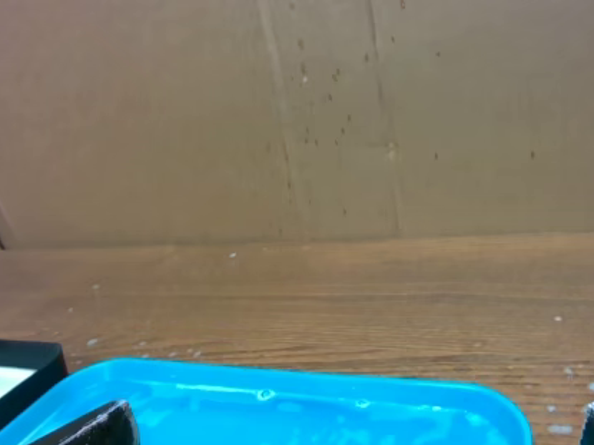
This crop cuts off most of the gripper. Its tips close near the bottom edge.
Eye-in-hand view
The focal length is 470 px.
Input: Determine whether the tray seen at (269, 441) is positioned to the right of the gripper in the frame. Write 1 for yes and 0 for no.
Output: 0
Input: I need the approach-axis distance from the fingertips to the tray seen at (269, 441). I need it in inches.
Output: approximately 7.1 in
